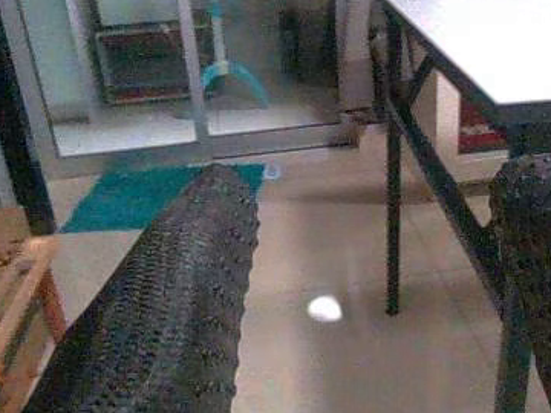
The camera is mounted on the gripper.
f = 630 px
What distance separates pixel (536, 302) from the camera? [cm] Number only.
8.6

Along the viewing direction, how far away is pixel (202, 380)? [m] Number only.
0.071

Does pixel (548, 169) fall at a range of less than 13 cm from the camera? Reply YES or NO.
YES

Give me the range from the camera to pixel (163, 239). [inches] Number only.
3.1

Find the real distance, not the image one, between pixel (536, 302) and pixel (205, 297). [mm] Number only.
46

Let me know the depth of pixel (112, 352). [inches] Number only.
2.5

